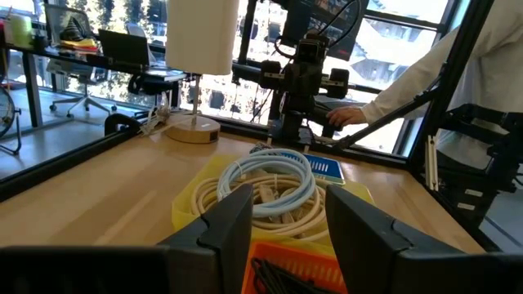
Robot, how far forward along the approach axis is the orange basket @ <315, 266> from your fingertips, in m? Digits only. 0.118
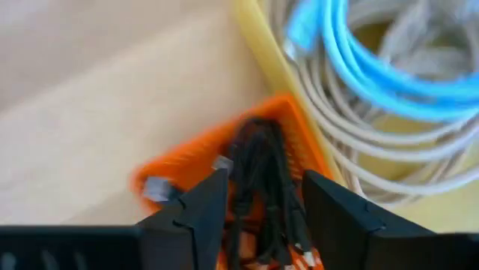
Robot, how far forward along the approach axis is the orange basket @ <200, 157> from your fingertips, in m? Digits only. 0.059
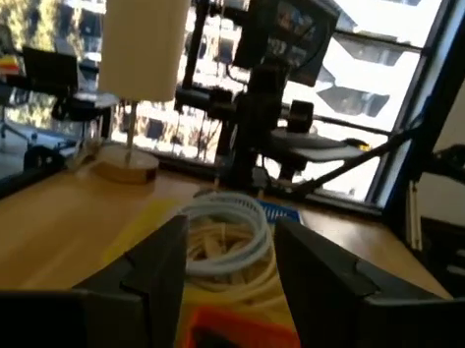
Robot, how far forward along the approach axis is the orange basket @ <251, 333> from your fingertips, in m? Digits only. 0.111
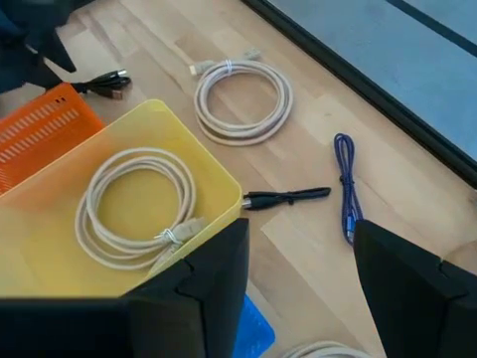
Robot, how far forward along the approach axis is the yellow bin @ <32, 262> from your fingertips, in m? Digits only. 0.230
